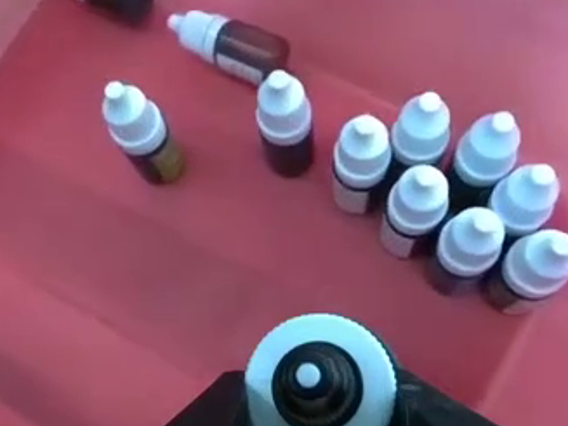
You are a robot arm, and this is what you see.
**Question:** A person stands in front of the camera, facing it. Which of their hands, left or right, is nearer to the white cap at pixel [473, 235]?
[a] left
[b] right
**Answer:** a

**Question:** Swinging the camera left or right would put the white cap at pixel [473, 235] closer to the centre of view. Which is it?
[a] right
[b] left
**Answer:** a

